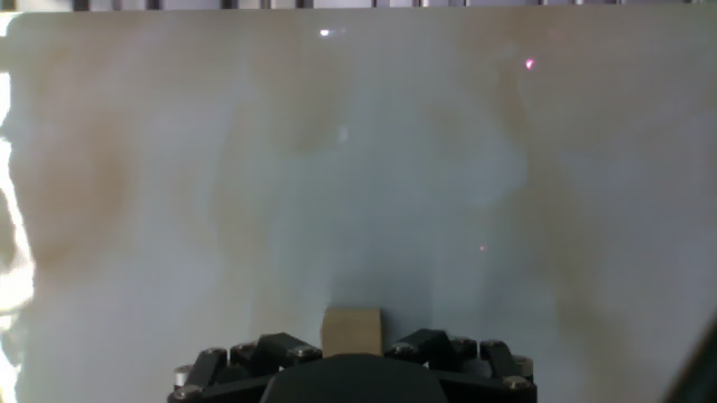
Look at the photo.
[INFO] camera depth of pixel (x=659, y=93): 26.8 centimeters
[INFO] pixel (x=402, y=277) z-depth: 28.2 centimeters
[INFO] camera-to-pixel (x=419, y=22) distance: 26.8 centimeters
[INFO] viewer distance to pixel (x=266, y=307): 28.5 centimeters
